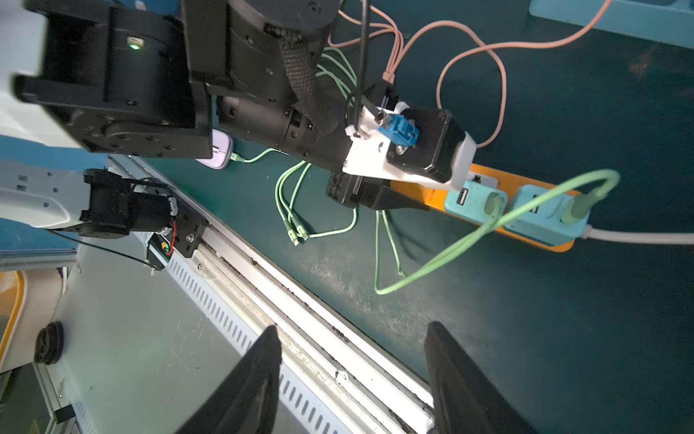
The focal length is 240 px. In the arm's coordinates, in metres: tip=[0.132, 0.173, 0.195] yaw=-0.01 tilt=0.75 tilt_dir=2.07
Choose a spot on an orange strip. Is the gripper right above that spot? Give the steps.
Orange strip: pixel (507, 178)
Spot straight below the gripper: (420, 283)
Offset right in the picture ≈ 0.083 m
Offset up in the picture ≈ 0.092 m
Picture right, in the arm's axes = (cos(yaw), sin(yaw)) = (cos(-0.01), sin(-0.01)) = (1.000, -0.010)
Picture up, in the arm's axes = (-sin(yaw), cos(yaw)) = (0.010, 1.000)
Move = offset right × picture right + offset up × picture up = 0.083 × (1.000, -0.010) + 0.092 × (0.010, 1.000) = (0.084, 0.091) m
New position = tip + move = (0.132, 0.173) + (0.084, 0.091) = (0.216, 0.264) m
Distance to move = √(0.084² + 0.091²) = 0.124 m
Lined up (within 0.02 m)? 0.124 ≥ 0.02, so no
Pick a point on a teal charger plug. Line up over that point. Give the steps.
Teal charger plug: pixel (466, 202)
Spot straight below the gripper: (420, 283)
Offset right in the picture ≈ 0.048 m
Offset up in the picture ≈ 0.069 m
Picture right, in the arm's axes = (cos(yaw), sin(yaw)) = (cos(-0.01), sin(-0.01)) = (1.000, -0.010)
Picture up, in the arm's axes = (-sin(yaw), cos(yaw)) = (0.010, 1.000)
Move = offset right × picture right + offset up × picture up = 0.048 × (1.000, -0.010) + 0.069 × (0.010, 1.000) = (0.049, 0.069) m
New position = tip + move = (0.132, 0.173) + (0.049, 0.069) = (0.181, 0.242) m
Distance to move = √(0.049² + 0.069²) = 0.085 m
Lined up before moving (within 0.02 m)? 0.085 ≥ 0.02, so no
